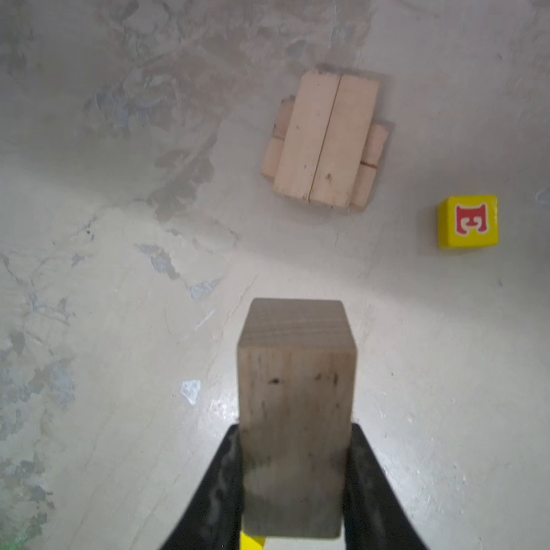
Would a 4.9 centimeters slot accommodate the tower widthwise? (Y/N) N
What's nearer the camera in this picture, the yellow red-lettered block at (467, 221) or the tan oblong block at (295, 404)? Closer: the tan oblong block
